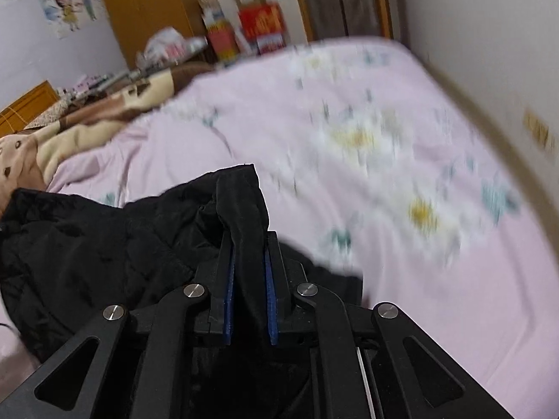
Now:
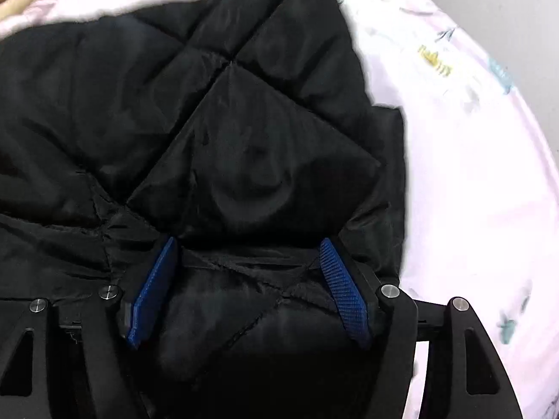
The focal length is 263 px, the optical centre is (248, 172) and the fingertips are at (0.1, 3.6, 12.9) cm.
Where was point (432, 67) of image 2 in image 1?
[421, 224]
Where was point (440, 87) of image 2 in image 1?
[422, 244]
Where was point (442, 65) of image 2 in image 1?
[431, 216]
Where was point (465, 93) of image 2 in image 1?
[447, 241]
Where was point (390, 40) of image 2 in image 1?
[387, 210]
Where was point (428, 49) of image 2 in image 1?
[422, 200]
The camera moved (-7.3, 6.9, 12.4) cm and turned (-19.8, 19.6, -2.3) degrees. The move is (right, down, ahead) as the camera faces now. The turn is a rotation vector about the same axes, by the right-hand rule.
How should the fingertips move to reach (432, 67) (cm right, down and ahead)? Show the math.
Match in image 1: (421, 224)
Lens distortion: too large to triangulate
Depth ≈ 19.3 cm
Right of the camera ≈ 17.9 cm
Down from the camera ≈ -10.1 cm
Offset = (right, down, depth) - fingertips = (17.9, -10.1, 19.3) - (0.1, 3.6, 12.9) = (17.8, -13.7, 6.4) cm
Between the fingers? no
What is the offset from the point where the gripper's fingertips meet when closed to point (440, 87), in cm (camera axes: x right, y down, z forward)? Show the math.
Match in image 1: (422, 244)
Lens distortion: too large to triangulate
Depth ≈ 18.2 cm
Right of the camera ≈ 17.5 cm
Down from the camera ≈ -7.7 cm
Offset = (right, down, depth) - fingertips = (17.5, -7.7, 18.2) - (0.1, 3.6, 12.9) = (17.4, -11.3, 5.3) cm
Between the fingers? no
